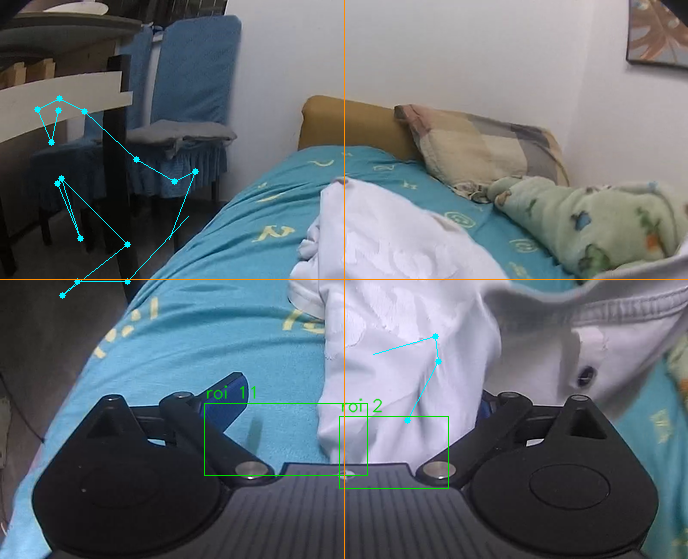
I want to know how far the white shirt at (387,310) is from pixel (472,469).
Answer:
About 21.8 centimeters.
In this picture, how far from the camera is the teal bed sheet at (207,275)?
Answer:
About 33.1 centimeters.
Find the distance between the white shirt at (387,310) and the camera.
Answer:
About 27.6 centimeters.
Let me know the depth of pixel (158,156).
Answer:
About 78.0 centimeters.
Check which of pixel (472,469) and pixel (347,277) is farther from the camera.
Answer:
Pixel (347,277).
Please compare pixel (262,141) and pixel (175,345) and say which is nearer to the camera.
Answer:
Pixel (175,345).
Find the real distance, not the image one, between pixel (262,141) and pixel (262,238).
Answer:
About 98.5 centimeters.
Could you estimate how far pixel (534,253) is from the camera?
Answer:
About 63.0 centimeters.
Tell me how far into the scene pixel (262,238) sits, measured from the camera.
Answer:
About 41.4 centimeters.
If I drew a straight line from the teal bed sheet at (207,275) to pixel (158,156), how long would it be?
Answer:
About 73.7 centimeters.
